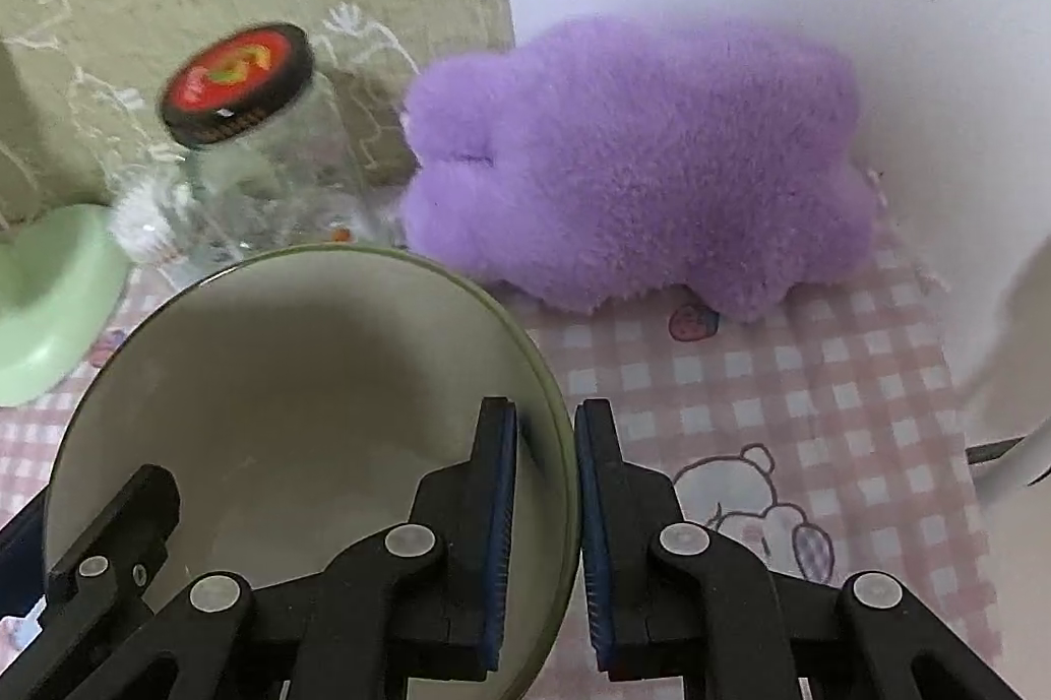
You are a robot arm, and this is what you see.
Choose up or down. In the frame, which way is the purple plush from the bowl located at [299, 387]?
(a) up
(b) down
a
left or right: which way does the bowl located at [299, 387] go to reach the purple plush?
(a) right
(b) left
a
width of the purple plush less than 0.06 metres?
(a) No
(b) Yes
a
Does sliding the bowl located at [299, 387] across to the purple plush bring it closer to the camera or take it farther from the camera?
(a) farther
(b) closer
a
